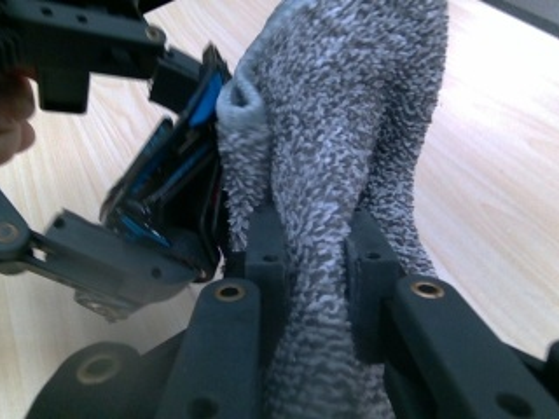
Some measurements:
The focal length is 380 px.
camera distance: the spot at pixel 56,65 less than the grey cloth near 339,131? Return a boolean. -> False
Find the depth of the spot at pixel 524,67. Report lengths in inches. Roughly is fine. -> 13
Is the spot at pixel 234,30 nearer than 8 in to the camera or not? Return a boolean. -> False
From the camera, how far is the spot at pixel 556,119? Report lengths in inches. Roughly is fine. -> 11
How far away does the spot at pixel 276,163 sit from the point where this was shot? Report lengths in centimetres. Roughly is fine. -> 9
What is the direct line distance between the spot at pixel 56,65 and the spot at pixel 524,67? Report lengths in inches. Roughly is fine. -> 14
